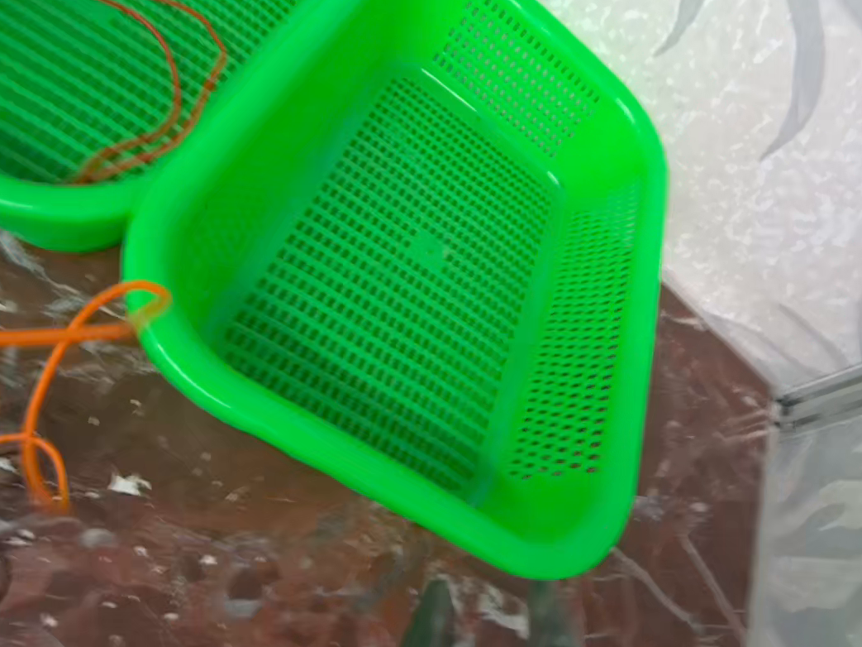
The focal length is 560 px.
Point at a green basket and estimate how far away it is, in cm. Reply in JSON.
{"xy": [399, 237], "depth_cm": 39.8}
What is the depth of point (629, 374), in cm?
33.7
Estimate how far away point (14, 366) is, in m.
0.263
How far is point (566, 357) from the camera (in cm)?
38.6
